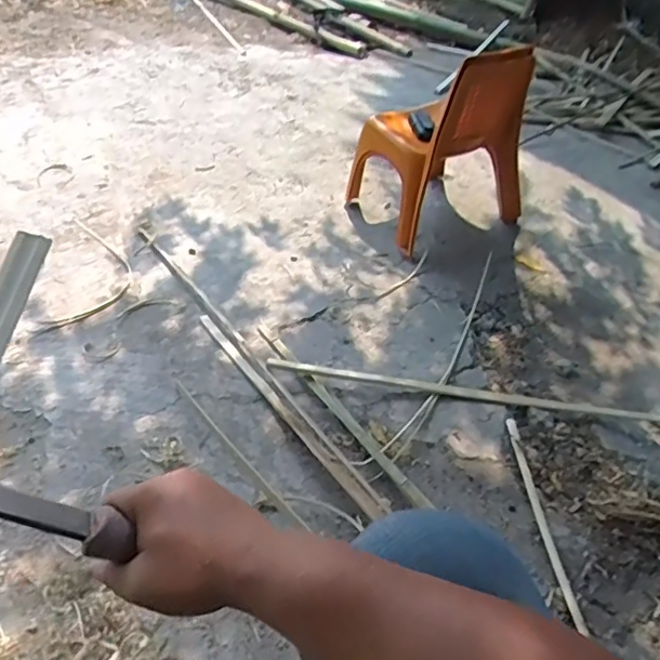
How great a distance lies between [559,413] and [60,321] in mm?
987

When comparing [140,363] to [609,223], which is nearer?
[140,363]

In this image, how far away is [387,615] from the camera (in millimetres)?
351

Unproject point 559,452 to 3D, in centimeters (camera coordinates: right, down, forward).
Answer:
(41.7, 22.3, 113.7)

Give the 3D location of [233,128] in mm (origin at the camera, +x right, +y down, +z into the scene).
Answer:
(-331, -690, 2145)

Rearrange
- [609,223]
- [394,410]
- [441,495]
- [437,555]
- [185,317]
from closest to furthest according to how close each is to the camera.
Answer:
[437,555], [441,495], [394,410], [185,317], [609,223]

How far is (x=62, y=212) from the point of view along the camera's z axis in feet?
5.219

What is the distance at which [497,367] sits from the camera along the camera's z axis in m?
1.288

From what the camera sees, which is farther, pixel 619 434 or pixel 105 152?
pixel 105 152

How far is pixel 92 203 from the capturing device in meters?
1.636

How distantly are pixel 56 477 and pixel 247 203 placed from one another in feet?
3.145

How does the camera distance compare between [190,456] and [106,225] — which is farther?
[106,225]

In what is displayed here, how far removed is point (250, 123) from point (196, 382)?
1.341m

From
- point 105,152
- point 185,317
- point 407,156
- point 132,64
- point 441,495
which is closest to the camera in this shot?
point 441,495

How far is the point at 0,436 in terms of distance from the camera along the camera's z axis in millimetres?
1016

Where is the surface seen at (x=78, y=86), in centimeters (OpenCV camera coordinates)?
(-93.6, -90.8, 233.3)

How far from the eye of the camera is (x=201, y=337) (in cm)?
124.0

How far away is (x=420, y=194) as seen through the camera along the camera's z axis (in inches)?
59.94

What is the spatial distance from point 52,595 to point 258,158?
144.7cm

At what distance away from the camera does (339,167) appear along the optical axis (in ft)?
6.384

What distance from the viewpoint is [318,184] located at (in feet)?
6.062

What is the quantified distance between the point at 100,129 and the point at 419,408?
4.853ft

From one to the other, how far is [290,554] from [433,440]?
29.12 inches
